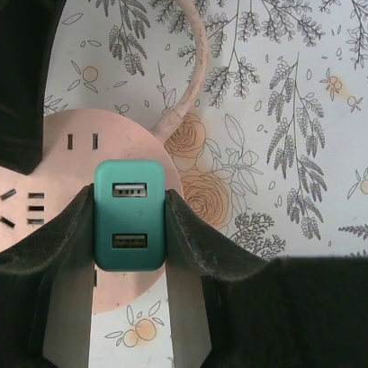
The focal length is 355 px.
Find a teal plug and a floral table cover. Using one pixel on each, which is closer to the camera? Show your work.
Teal plug: at (130, 215), depth ≈ 12.7 cm
Floral table cover: at (314, 71), depth ≈ 21.4 cm
Comparison: 12.7 < 21.4
Answer: teal plug
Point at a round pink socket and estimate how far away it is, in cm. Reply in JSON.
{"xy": [30, 206], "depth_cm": 17.8}
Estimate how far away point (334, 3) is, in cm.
21.6
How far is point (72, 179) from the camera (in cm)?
17.7
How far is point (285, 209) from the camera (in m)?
0.210
